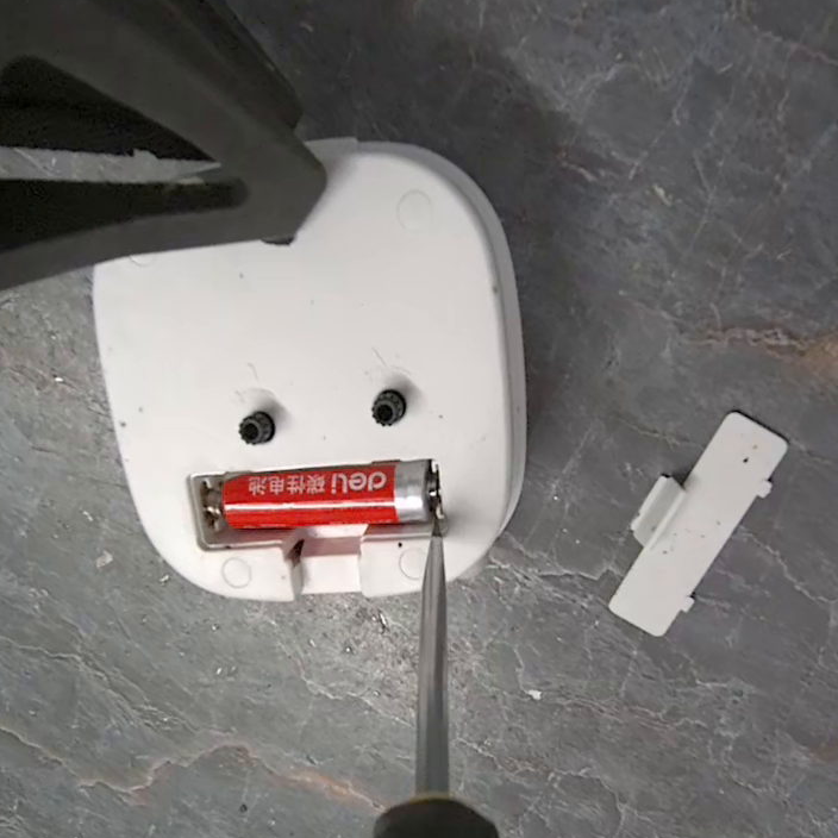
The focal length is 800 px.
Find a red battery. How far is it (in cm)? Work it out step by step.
Position in the image: (356, 495)
Edges: (210, 504), (432, 491)
Apparent size = √((432 − 210)² + (504 − 491)²) = 222 px
Actual size ≈ 5.2 cm
Distance from the camera = focal length × actual size / apparent size = 800 × 5.2 / 222 = 18.7 cm
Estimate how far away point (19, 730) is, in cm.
26.0
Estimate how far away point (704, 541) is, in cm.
21.1
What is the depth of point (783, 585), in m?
0.213
